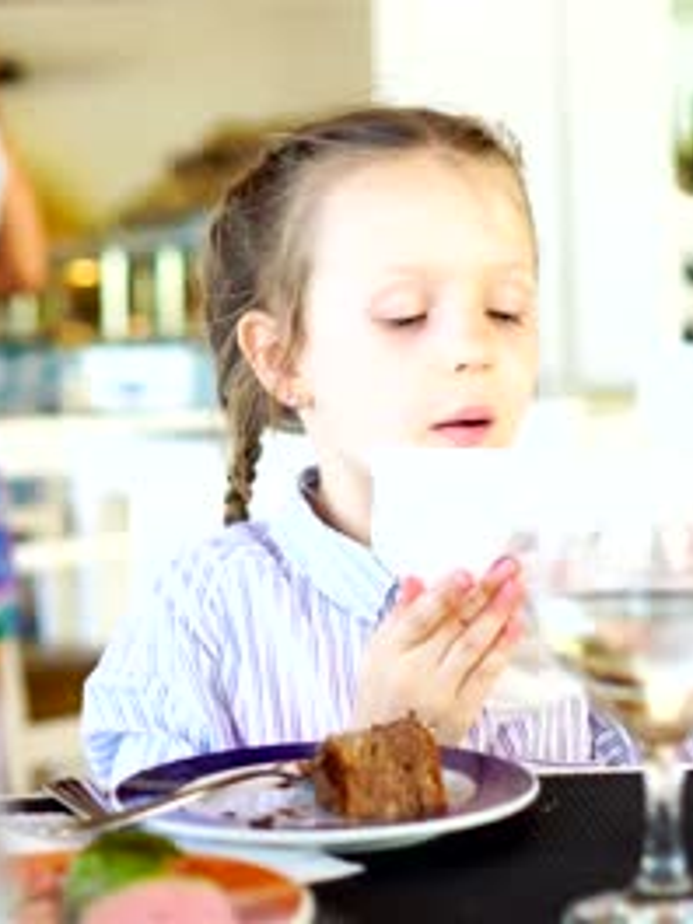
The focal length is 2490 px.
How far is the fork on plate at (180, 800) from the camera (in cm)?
102.5
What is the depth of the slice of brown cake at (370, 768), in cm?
99.1
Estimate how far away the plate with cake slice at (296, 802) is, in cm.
99.3
